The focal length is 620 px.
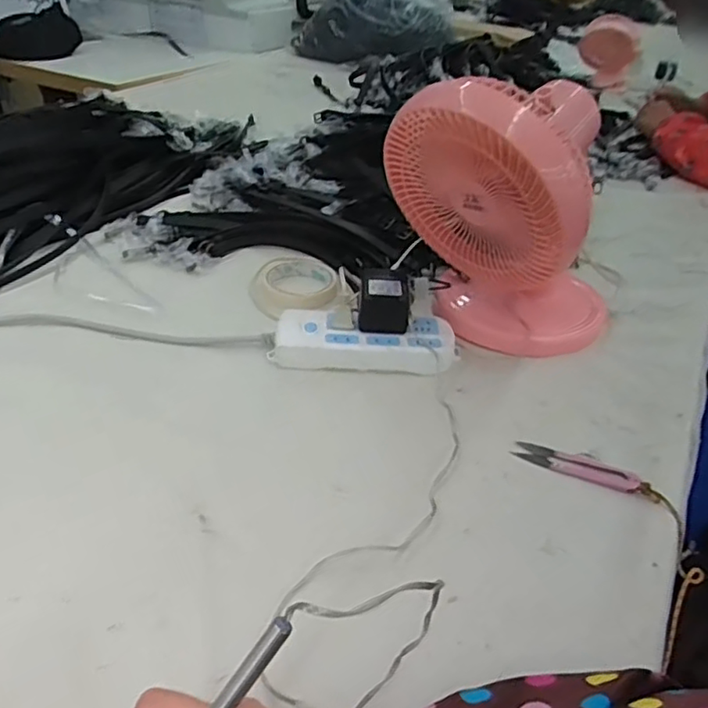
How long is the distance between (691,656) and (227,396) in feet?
3.139

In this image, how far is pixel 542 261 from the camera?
59.3cm

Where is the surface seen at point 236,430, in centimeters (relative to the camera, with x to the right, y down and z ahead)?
(-10.5, 6.8, 55.8)

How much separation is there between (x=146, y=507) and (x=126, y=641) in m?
0.110

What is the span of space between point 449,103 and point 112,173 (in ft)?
1.785

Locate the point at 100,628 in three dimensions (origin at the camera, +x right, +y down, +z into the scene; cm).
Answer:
(-16.4, 17.7, 40.3)

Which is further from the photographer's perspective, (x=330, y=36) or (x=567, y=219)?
(x=330, y=36)

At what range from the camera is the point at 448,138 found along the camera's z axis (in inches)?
22.10

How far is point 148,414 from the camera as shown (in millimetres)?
563

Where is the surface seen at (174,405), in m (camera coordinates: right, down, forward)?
(-0.165, 0.047, 0.576)

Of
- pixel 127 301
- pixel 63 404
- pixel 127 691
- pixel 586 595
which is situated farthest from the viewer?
pixel 127 301

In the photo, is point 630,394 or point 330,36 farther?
point 330,36

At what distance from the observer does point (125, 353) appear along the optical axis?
2.034 feet

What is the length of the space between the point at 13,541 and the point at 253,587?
191 mm

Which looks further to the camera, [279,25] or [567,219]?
[279,25]

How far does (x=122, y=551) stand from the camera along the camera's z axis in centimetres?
45.2

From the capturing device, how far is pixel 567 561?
1.475ft

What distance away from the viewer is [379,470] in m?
0.523

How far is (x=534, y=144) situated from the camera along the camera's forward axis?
0.564m

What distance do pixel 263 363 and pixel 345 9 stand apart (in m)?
1.542

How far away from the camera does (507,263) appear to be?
64.2 centimetres

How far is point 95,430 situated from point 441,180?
40.2 cm

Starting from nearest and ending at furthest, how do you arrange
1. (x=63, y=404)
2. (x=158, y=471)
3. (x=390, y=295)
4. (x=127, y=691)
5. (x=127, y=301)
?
(x=127, y=691) < (x=158, y=471) < (x=63, y=404) < (x=390, y=295) < (x=127, y=301)
